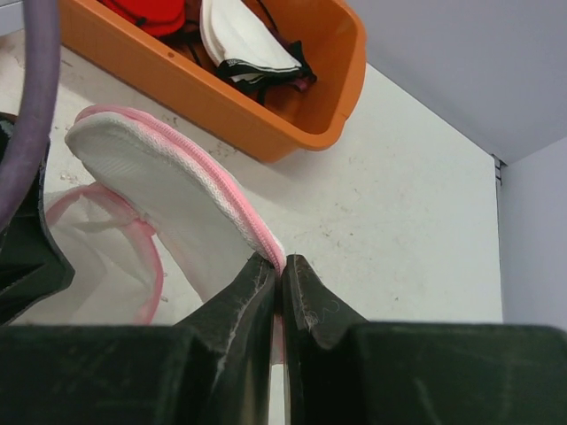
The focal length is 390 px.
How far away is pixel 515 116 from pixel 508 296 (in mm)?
350

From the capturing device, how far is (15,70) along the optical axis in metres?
0.39

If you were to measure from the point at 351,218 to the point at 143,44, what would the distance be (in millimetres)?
332

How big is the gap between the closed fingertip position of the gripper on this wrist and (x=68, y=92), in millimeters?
369

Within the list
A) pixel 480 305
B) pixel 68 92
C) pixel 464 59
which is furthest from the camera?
pixel 464 59

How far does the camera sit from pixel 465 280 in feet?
1.98

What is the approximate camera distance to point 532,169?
78.2 cm

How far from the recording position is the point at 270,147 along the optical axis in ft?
1.47

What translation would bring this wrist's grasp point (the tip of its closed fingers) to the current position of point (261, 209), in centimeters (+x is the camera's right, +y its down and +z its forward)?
(-2.3, -2.2, 31.7)

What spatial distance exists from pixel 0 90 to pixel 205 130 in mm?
208

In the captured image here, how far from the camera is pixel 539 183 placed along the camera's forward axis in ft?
2.45

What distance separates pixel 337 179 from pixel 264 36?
213mm

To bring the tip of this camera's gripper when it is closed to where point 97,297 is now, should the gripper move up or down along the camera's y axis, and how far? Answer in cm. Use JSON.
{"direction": "down", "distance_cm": 4.7}

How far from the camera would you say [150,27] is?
39.7cm

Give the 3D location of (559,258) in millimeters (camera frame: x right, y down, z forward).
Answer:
(463, 76, 636)

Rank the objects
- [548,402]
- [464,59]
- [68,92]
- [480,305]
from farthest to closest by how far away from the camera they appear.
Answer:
1. [464,59]
2. [480,305]
3. [68,92]
4. [548,402]

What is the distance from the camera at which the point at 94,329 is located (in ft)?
0.11

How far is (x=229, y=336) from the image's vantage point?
2.75 inches

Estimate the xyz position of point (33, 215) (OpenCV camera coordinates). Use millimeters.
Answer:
(-110, 1, 167)

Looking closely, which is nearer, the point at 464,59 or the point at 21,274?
the point at 21,274

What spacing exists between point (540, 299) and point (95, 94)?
0.72 m

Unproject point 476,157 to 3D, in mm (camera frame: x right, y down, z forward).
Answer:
(389, -112, 771)

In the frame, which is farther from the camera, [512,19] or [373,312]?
[512,19]

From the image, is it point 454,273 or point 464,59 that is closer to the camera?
point 454,273

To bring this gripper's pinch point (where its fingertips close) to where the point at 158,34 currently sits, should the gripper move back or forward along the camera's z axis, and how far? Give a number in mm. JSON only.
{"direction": "forward", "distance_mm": 253}

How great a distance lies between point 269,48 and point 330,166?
18.0 cm

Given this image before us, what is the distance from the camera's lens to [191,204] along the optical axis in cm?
15.9
